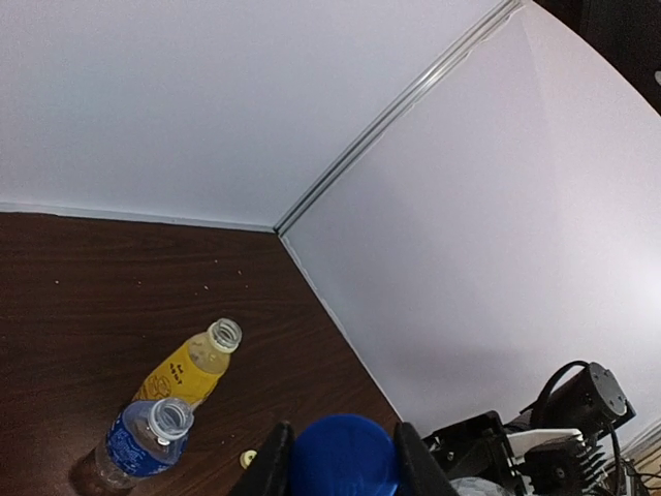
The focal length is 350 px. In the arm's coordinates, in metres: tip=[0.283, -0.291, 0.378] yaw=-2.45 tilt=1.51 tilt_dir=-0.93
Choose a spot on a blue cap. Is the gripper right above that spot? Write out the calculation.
Blue cap: pixel (343, 455)
Going straight down, the gripper lands at: (343, 439)
Error right in the picture: about -0.007 m
Error up in the picture: about -0.011 m
Picture right, in the arm's axes = (cos(yaw), sin(yaw)) = (cos(-2.45), sin(-2.45)) = (-0.770, -0.638)
Picture up, in the arm's axes = (-sin(yaw), cos(yaw)) = (0.638, -0.770)
Move = error right * picture right + error up * picture up = -0.007 * (-0.770, -0.638) + (-0.011) * (0.638, -0.770) = (-0.002, 0.013) m
Target = tip + move = (0.283, -0.291) + (-0.002, 0.013) = (0.281, -0.278) m
Distance to move = sqrt((-0.002)^2 + 0.013^2) = 0.013 m
Lined up (within 0.02 m)? 0.013 < 0.02, so yes
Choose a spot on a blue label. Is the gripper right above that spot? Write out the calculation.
Blue label: pixel (127, 454)
Going straight down, the gripper lands at: (343, 439)
Error right in the picture: about -0.031 m
Error up in the picture: about 0.054 m, after correcting for the viewing angle (in raw pixels, the point is below the landing spot)
Picture right, in the arm's axes = (cos(yaw), sin(yaw)) = (cos(-2.45), sin(-2.45)) = (-0.770, -0.638)
Picture up, in the arm's axes = (-sin(yaw), cos(yaw)) = (0.638, -0.770)
Move = error right * picture right + error up * picture up = -0.031 * (-0.770, -0.638) + 0.054 * (0.638, -0.770) = (0.058, -0.022) m
Target = tip + move = (0.283, -0.291) + (0.058, -0.022) = (0.341, -0.313) m
Distance to move = sqrt(0.058^2 + (-0.022)^2) = 0.062 m
Lined up (within 0.02 m)? 0.062 >= 0.02, so no
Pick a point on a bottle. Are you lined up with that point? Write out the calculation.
Bottle: pixel (189, 374)
Going straight down, the gripper lands at: (343, 439)
Error right in the picture: about -0.011 m
Error up in the picture: about 0.150 m
Picture right, in the arm's axes = (cos(yaw), sin(yaw)) = (cos(-2.45), sin(-2.45)) = (-0.770, -0.638)
Picture up, in the arm's axes = (-sin(yaw), cos(yaw)) = (0.638, -0.770)
Move = error right * picture right + error up * picture up = -0.011 * (-0.770, -0.638) + 0.150 * (0.638, -0.770) = (0.104, -0.108) m
Target = tip + move = (0.283, -0.291) + (0.104, -0.108) = (0.387, -0.399) m
Distance to move = sqrt(0.104^2 + (-0.108)^2) = 0.150 m
Lined up (within 0.02 m)? 0.150 >= 0.02, so no
